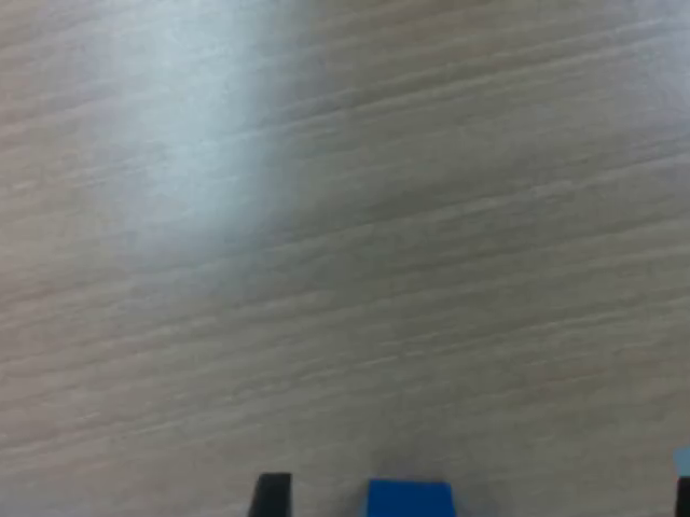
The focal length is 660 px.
Input: I need to know: is the spot at (100,404) over 30 cm from the camera?
1. No 2. Yes
Output: 1
Input: I need to know: is the spot at (492,251) over 13 cm from the camera?
1. No 2. Yes
Output: 2
Input: I need to know: is the spot at (529,461) over 30 cm from the camera?
1. Yes 2. No
Output: 2
Input: I need to know: is the spot at (319,329) over 9.7 cm from the camera?
1. Yes 2. No
Output: 1
Input: I need to know: is the spot at (250,467) over 8.7 cm from the camera?
1. Yes 2. No
Output: 1
Input: I need to know: is the spot at (319,470) over 30 cm from the camera?
1. Yes 2. No
Output: 2
Input: Depth estimate for the spot at (376,242), please.
1. 34 cm 2. 21 cm
Output: 2
Input: how far is it the spot at (376,242) to the spot at (250,467)
1. 8 cm 2. 4 cm
Output: 1
